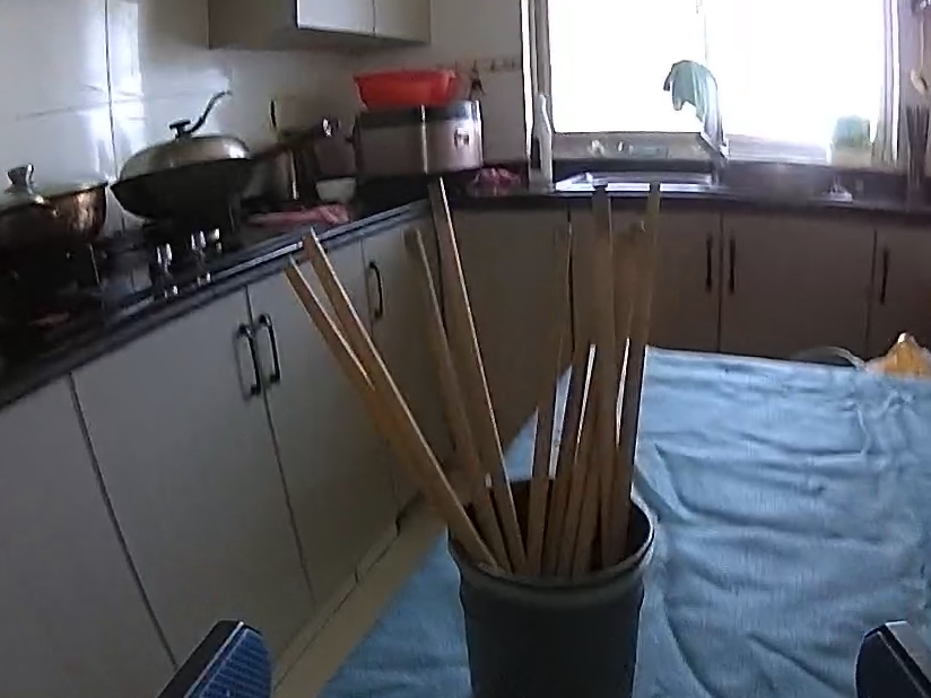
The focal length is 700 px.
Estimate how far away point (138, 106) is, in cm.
126.9
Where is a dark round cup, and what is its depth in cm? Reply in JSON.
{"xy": [553, 640], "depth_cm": 25.3}
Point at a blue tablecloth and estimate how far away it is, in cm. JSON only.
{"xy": [798, 528], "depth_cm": 44.0}
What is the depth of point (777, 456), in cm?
53.3
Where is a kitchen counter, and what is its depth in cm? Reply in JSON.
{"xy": [42, 347], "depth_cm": 71.3}
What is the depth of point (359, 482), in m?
1.497
